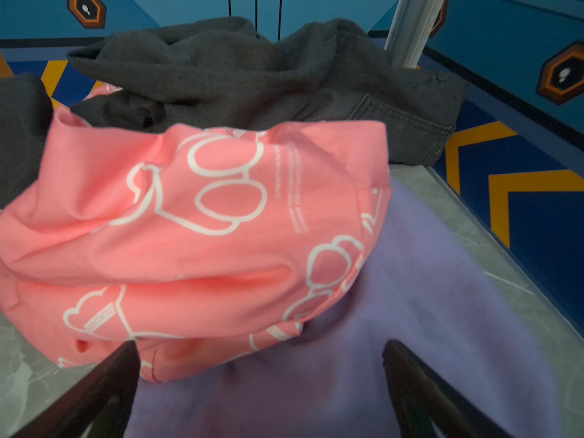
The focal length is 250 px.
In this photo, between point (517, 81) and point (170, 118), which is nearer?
point (170, 118)

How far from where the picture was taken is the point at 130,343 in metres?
0.085

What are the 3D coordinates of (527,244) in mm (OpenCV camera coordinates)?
(247, 24, 296)

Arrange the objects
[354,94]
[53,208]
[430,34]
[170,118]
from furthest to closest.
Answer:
[430,34] → [354,94] → [170,118] → [53,208]

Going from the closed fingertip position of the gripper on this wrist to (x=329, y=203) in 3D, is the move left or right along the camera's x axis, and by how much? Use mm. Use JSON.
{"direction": "right", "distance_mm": 27}

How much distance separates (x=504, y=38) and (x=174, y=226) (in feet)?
1.283

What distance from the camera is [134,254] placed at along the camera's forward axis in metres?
0.079

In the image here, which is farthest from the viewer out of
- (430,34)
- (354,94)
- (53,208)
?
(430,34)

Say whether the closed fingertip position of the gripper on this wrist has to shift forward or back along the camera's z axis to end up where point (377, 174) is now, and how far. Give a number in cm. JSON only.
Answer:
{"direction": "forward", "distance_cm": 2.3}

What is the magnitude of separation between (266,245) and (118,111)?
169mm

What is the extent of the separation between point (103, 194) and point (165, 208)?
0.088 feet

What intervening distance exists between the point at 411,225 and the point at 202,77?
17.4 centimetres

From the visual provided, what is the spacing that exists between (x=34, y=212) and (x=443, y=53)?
0.469 m

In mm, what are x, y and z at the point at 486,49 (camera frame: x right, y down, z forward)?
(223, -185, 313)

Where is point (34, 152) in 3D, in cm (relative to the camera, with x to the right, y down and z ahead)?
(-14.9, -3.6, 12.3)

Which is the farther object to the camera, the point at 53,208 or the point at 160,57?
the point at 160,57

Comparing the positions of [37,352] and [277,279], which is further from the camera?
[37,352]

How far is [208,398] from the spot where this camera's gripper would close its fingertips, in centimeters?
6.6

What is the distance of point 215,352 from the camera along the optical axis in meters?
0.111

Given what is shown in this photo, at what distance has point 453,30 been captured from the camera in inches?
13.73

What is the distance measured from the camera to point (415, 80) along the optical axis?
269mm

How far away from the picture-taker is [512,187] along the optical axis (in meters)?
0.304

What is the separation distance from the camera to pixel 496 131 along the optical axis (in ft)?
1.024

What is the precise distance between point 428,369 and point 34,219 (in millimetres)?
147

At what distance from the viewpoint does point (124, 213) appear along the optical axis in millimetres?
78

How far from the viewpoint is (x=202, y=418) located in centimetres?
12.5

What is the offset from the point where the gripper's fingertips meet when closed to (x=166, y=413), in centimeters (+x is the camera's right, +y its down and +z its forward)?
(-5.3, 4.8, 3.0)
